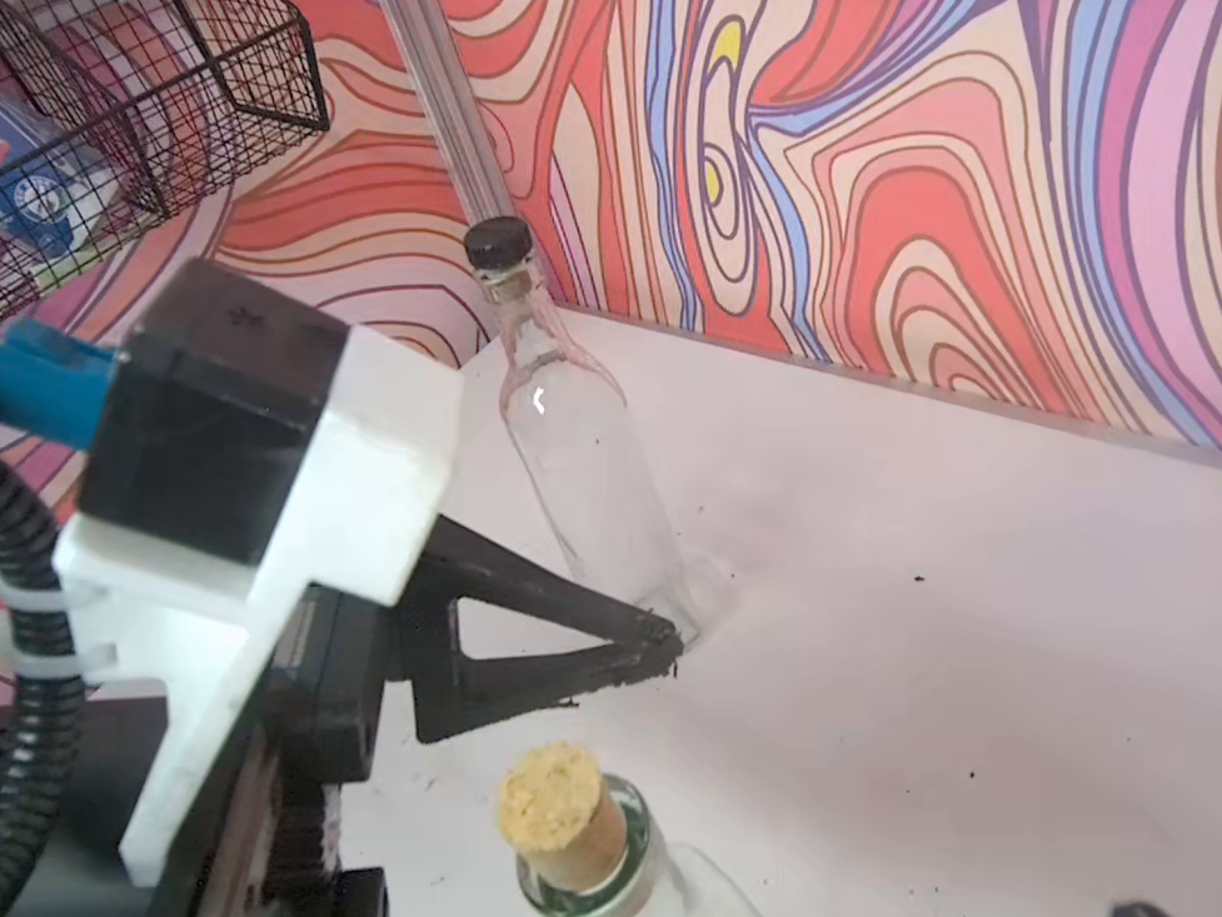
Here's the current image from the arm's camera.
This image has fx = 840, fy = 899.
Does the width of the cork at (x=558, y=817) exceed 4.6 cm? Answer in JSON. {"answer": false}
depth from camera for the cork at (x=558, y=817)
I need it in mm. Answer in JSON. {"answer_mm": 170}
